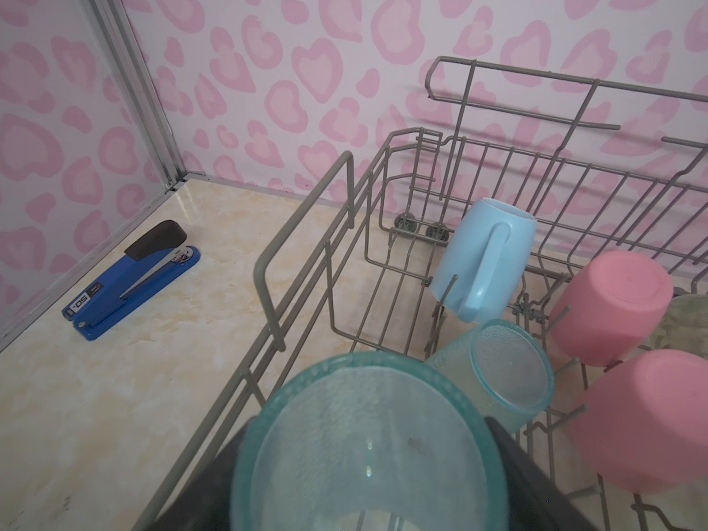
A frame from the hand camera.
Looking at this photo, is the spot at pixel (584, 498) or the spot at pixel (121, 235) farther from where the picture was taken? the spot at pixel (121, 235)
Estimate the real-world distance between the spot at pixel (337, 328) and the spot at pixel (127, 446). 0.221 m
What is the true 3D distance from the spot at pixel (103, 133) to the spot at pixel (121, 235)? 0.149 m
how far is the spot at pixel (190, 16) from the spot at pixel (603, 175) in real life 0.623 m
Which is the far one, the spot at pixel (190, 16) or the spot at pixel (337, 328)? the spot at pixel (190, 16)
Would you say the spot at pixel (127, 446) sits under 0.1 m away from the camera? no
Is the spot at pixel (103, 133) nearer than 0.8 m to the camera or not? yes
